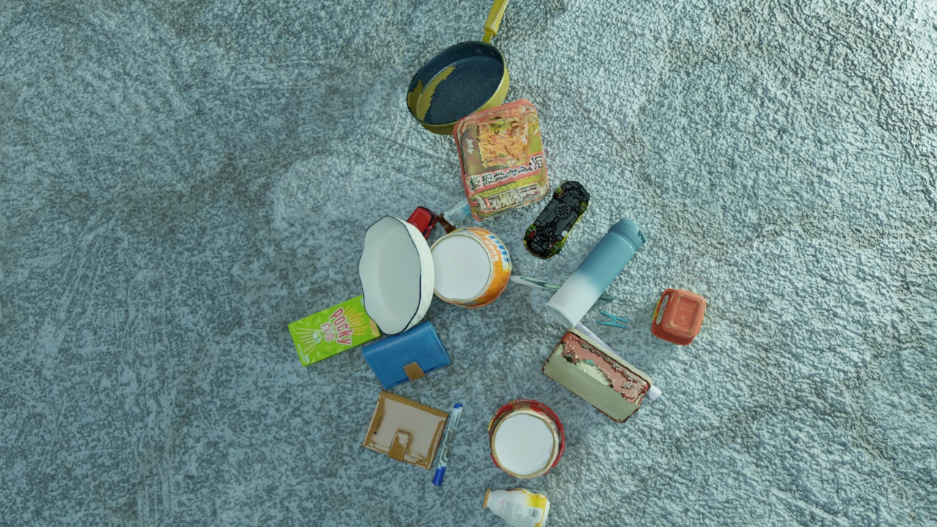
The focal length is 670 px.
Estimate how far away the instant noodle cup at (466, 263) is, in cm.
117.8
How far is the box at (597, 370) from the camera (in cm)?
113.7
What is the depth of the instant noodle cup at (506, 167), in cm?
119.6
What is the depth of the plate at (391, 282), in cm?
116.4
